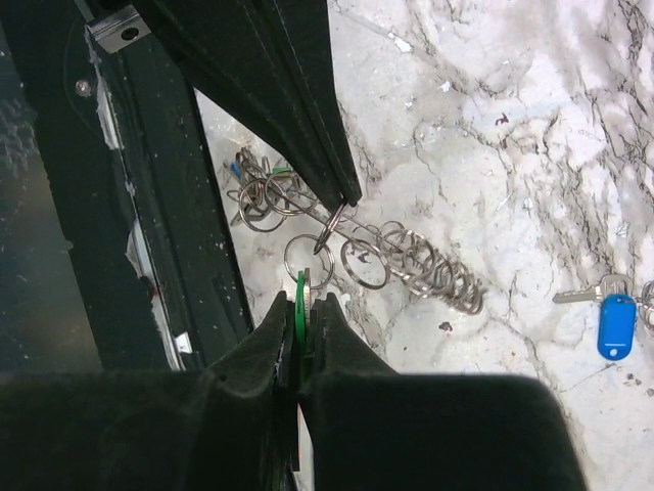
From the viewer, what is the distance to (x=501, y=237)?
28.6 cm

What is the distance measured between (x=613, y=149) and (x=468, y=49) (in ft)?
0.401

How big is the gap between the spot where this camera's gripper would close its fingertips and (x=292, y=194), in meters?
0.158

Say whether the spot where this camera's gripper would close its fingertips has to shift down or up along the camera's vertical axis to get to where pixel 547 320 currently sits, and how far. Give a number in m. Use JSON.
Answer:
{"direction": "down", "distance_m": 0.033}

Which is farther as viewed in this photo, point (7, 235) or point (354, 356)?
point (7, 235)

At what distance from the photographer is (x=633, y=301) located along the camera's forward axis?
0.915ft

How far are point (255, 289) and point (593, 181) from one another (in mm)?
254

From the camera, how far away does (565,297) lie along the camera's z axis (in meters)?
0.284

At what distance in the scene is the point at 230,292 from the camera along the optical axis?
0.305m

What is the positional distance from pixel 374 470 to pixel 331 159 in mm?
106

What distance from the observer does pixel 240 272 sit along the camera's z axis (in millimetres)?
302

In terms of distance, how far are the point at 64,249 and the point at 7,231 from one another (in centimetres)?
4.9

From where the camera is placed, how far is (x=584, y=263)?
28.3cm

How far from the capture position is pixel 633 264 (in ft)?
0.920

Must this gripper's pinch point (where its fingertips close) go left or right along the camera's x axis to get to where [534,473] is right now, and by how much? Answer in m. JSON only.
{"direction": "right", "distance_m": 0.020}

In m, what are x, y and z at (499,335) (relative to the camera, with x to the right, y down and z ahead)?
(0.124, 0.063, 0.292)

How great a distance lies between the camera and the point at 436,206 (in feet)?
0.941

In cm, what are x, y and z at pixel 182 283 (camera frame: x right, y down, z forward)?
(-11.3, 2.7, 30.6)

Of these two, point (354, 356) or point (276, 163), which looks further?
point (276, 163)

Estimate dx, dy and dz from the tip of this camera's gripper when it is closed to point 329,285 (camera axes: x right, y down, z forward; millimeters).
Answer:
(5, 8, 149)

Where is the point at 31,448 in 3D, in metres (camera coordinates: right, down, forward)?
(-0.022, 0.015, 0.030)

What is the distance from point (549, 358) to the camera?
29.1 cm

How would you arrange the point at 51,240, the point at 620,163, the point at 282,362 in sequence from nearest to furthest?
1. the point at 282,362
2. the point at 620,163
3. the point at 51,240

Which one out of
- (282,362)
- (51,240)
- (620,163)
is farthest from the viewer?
(51,240)

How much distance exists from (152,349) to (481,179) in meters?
0.278

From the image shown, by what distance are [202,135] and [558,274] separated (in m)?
0.278

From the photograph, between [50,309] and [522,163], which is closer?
[522,163]
